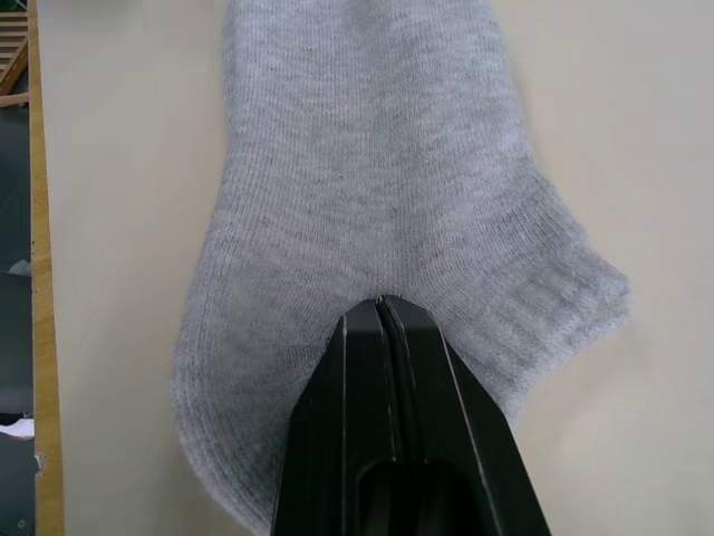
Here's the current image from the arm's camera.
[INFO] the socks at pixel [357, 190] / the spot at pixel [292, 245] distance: 2.1 cm
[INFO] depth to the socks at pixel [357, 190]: 10.4 cm
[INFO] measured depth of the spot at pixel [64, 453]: 9.1 cm
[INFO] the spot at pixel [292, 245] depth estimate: 9.5 cm
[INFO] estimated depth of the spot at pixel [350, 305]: 9.5 cm
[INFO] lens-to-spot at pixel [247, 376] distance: 7.9 cm
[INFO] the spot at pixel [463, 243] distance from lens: 9.8 cm
